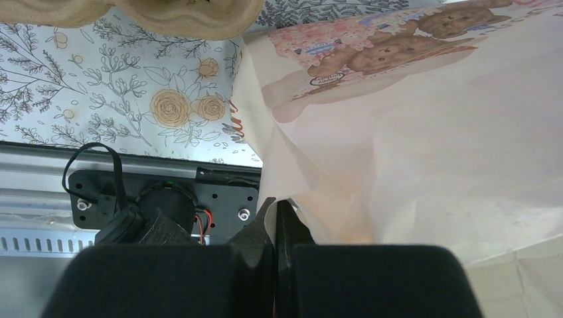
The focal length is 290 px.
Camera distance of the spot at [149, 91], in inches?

11.0

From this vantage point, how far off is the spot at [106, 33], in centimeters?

25.5

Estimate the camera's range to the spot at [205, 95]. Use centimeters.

28.9

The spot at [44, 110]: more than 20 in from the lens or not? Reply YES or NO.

NO.

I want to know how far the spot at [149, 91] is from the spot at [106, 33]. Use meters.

0.060

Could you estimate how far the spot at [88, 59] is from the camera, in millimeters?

261

